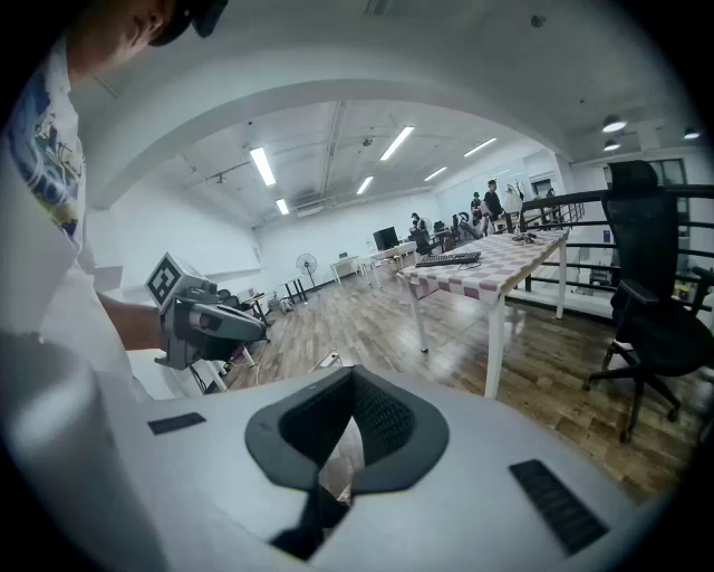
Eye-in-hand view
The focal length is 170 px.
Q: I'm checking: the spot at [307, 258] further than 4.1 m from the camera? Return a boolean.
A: true
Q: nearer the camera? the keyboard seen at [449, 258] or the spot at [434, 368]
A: keyboard seen at [449, 258]
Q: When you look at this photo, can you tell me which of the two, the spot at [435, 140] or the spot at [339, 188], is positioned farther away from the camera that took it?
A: spot at [339, 188]
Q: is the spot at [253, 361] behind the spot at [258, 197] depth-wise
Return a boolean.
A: false
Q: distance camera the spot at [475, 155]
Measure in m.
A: 4.37
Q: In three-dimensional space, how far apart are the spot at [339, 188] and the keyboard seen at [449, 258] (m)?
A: 6.21
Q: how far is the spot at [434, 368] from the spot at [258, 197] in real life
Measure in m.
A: 5.44
